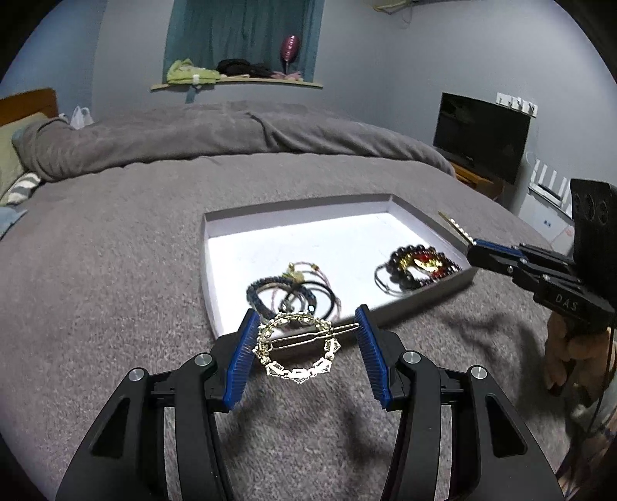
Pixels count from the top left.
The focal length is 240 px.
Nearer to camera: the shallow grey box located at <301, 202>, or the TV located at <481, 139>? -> shallow grey box
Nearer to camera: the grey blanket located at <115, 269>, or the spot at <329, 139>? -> grey blanket located at <115, 269>
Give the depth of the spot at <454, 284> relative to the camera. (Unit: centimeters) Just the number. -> 21.7
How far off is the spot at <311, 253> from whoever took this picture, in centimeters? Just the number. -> 27.2
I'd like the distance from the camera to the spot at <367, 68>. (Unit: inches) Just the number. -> 73.6
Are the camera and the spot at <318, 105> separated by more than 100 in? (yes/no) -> no
